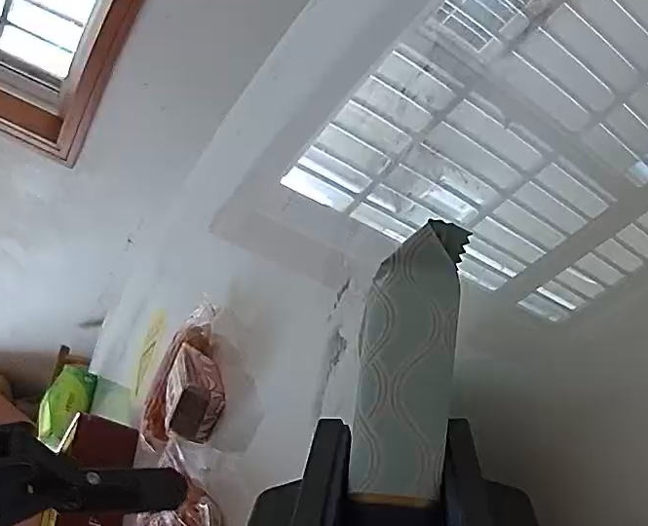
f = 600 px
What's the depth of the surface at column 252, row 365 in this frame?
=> approximately 28.5 cm
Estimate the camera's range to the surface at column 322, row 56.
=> approximately 42.7 cm
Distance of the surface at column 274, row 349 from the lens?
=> approximately 26.8 cm
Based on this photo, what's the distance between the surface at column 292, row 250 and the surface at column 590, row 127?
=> approximately 18.0 cm
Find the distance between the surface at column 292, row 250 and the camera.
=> approximately 29.7 cm
